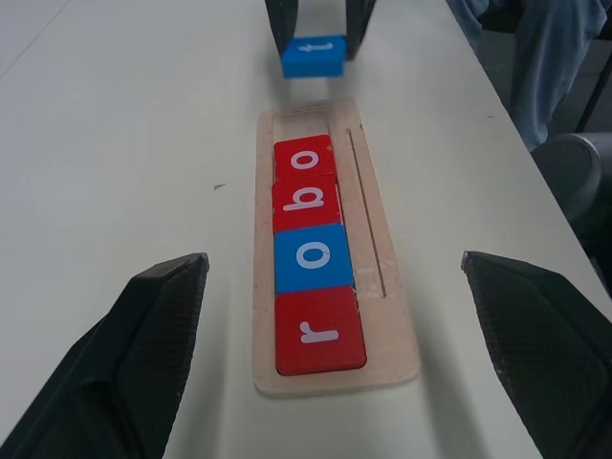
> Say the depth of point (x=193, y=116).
22.9 centimeters
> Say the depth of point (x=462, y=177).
17.2 centimeters
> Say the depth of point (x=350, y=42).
20.3 centimeters
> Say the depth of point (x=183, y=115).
23.2 centimeters
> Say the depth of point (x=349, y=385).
11.6 centimeters
